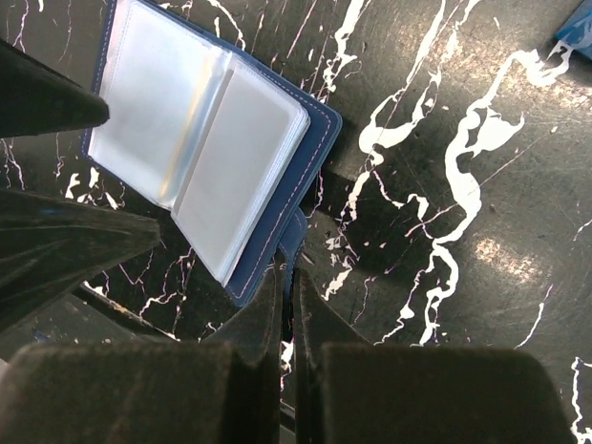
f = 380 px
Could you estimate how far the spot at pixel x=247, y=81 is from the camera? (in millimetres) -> 171
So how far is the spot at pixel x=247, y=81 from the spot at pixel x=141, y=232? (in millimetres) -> 82
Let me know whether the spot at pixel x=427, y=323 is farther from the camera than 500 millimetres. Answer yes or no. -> No
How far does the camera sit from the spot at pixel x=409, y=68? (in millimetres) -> 167
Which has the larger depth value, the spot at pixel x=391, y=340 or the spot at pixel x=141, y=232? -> spot at pixel x=391, y=340
